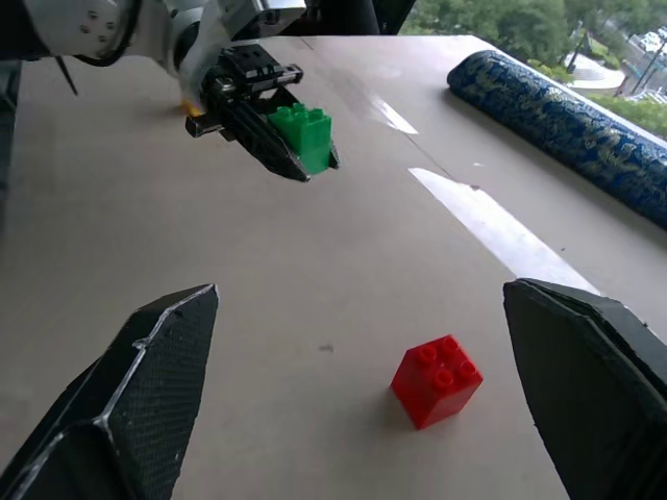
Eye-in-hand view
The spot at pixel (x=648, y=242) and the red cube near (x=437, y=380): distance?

34.9 cm

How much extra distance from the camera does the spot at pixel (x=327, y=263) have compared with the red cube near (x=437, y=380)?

10.5 cm

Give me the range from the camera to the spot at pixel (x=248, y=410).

22.3 cm

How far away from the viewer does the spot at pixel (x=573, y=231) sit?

40.7 cm

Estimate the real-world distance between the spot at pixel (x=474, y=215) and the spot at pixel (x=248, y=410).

28.2 cm

